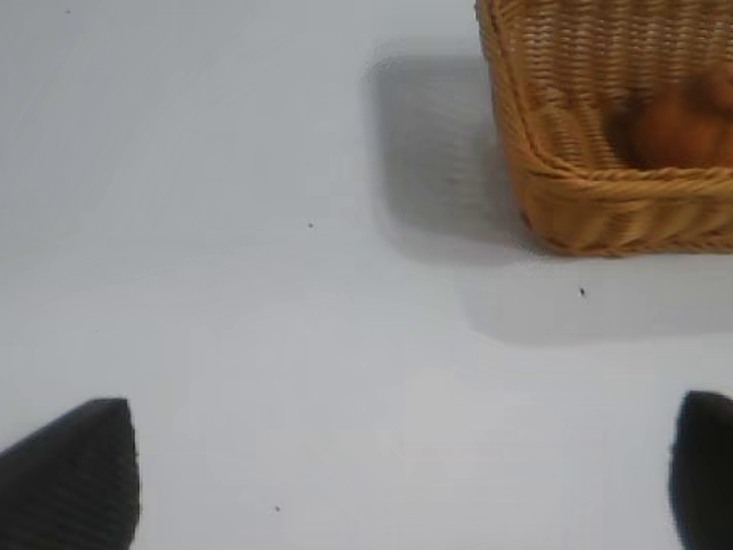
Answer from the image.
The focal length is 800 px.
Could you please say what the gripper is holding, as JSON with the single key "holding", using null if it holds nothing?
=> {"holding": null}
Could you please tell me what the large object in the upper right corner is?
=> A wicker basket
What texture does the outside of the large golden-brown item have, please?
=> Woven
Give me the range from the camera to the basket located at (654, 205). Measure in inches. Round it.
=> 16 in.
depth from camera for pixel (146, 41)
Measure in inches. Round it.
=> 24 in.
